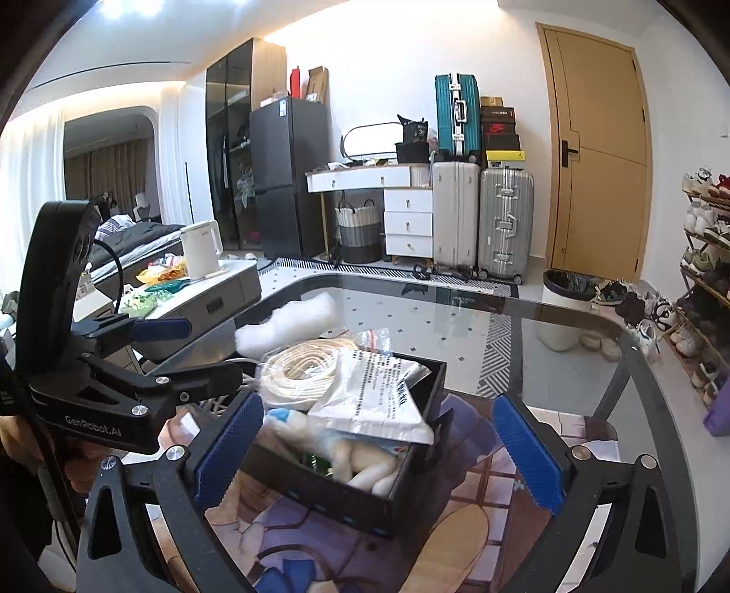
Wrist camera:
What's the range from the camera to the cream plush toy @ (369,465)? Answer in a sentence.
Answer: Along the camera's viewing axis, the cream plush toy @ (369,465) is 14.2 cm out.
What's the range from the camera to the spot at (529,242)? Answer in a sentence.
Answer: Along the camera's viewing axis, the spot at (529,242) is 153.2 cm out.
What's the range from the camera to the white kettle @ (198,251)? Answer in a sentence.
Answer: Along the camera's viewing axis, the white kettle @ (198,251) is 92.9 cm out.
What's the range from the camera to the white foam block @ (292,330)? Answer in a sentence.
Answer: Along the camera's viewing axis, the white foam block @ (292,330) is 21.0 cm out.
What's the range from the camera to the white printed pouch @ (374,402)? Answer in a sentence.
Answer: Along the camera's viewing axis, the white printed pouch @ (374,402) is 15.8 cm out.
What's the range from the camera to the black box @ (346,501)? Answer in a sentence.
Answer: Along the camera's viewing axis, the black box @ (346,501) is 12.7 cm out.
